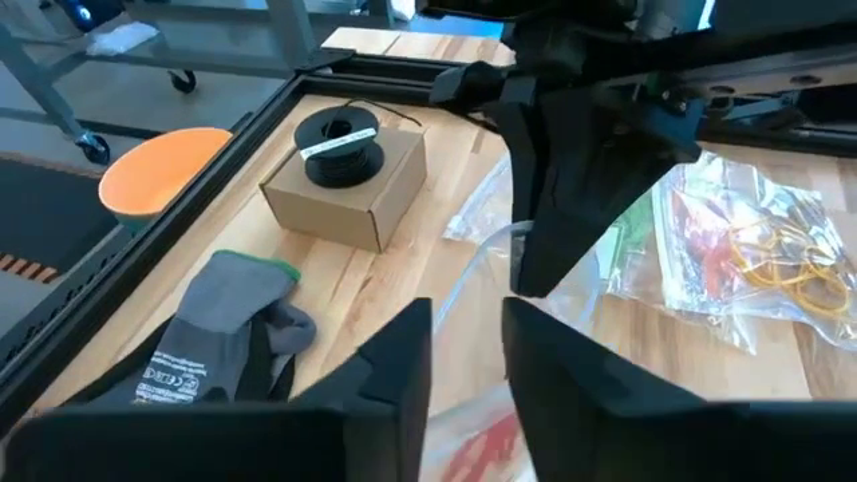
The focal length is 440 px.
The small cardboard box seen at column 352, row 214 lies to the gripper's left.
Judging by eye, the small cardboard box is 34.1 cm from the camera.
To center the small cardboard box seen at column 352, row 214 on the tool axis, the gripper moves 7.3 cm left and 3.9 cm down.
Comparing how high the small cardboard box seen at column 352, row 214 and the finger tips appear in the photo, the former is higher.
